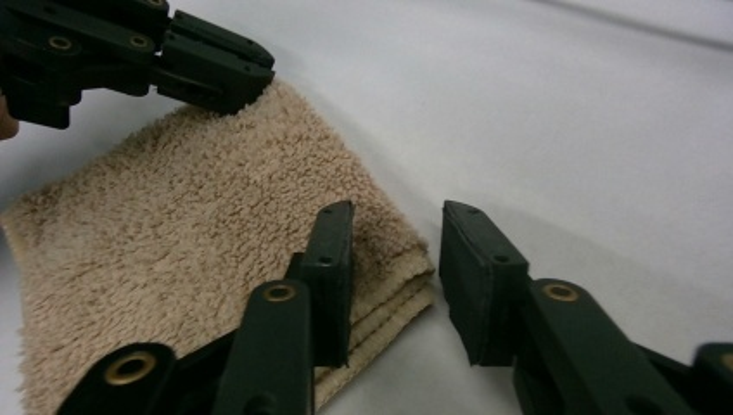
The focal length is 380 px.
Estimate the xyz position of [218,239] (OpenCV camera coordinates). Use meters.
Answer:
(-0.041, 0.009, 0.105)

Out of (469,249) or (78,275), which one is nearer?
(469,249)

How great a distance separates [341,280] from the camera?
0.227 feet

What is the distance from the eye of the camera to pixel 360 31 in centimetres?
17.3

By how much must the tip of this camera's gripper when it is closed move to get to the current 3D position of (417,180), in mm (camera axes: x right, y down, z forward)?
(9, -16, 18)

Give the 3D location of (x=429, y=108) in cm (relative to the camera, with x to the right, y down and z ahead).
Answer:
(2.4, -3.8, 14.3)

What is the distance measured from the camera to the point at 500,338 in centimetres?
7.2

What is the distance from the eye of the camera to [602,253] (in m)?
0.104

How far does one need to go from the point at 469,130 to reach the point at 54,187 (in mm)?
166

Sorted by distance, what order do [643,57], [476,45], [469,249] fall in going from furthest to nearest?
1. [476,45]
2. [643,57]
3. [469,249]

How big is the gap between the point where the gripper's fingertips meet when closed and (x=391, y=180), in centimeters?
2.6

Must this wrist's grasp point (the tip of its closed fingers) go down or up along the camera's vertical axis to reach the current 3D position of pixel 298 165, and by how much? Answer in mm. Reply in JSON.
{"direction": "up", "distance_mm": 19}

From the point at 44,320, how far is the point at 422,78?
0.483 ft

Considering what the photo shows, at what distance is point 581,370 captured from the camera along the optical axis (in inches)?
1.95

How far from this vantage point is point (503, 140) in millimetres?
128

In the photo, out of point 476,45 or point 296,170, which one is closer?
point 296,170

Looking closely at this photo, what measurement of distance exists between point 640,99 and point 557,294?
0.304 feet

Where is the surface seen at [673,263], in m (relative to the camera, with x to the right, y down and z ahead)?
(0.081, 0.015, 0.098)

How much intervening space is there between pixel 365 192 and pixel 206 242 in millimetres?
47

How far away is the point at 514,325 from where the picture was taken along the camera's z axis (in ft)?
0.233

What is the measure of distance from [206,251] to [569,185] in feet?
0.357

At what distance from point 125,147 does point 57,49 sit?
0.051 m

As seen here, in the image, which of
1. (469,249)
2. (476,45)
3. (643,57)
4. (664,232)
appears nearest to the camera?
(469,249)

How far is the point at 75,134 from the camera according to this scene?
203mm

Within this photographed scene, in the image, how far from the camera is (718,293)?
9.3 centimetres

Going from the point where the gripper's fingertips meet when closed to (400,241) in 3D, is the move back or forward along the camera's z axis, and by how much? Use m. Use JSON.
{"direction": "back", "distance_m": 0.020}
